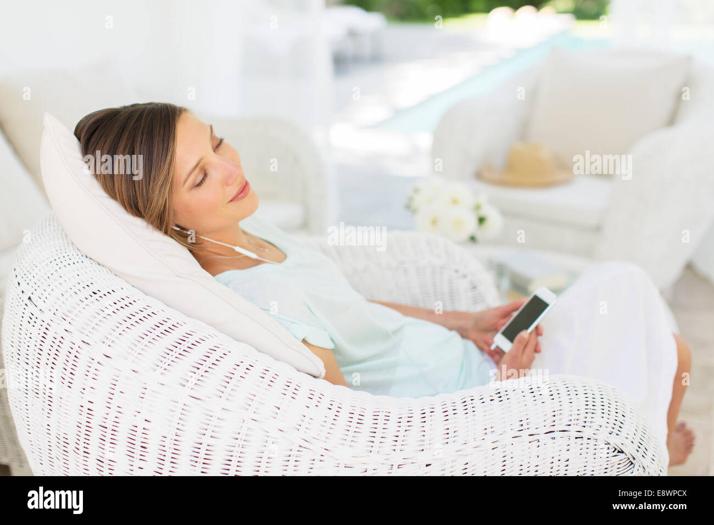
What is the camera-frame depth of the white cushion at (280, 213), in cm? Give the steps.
Opposite edges: (255, 212), (305, 219)
Actual size parallel to the image plane ≈ 17.8 cm
Size in the image = √((305 − 255)² + (219 − 212)²) = 50 px
Focal length ≈ 610 px
Depth = focal length × actual size / size in the image = 610 × 17.8 / 50 = 217.2 cm
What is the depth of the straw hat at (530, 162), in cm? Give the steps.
Opposite edges: (477, 171), (572, 171)
Actual size parallel to the image plane ≈ 37.1 cm
Size in the image = 572 − 477 = 95 px
Depth = focal length × actual size / size in the image = 610 × 37.1 / 95 = 238.2 cm
